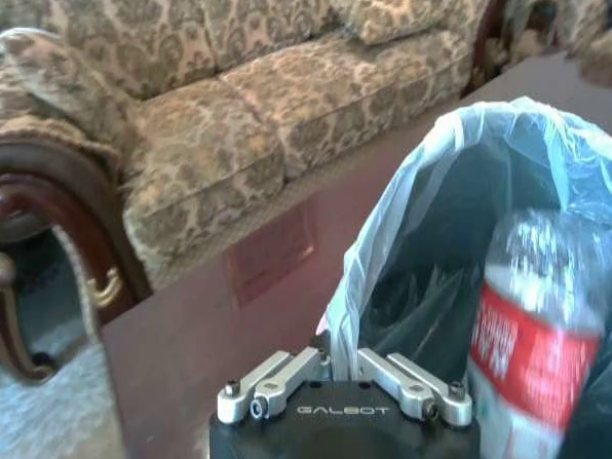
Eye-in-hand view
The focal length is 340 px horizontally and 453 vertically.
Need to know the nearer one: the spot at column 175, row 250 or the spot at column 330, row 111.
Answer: the spot at column 175, row 250
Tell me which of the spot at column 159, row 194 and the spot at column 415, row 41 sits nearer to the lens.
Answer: the spot at column 159, row 194
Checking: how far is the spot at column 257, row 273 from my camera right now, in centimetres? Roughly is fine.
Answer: 68 cm
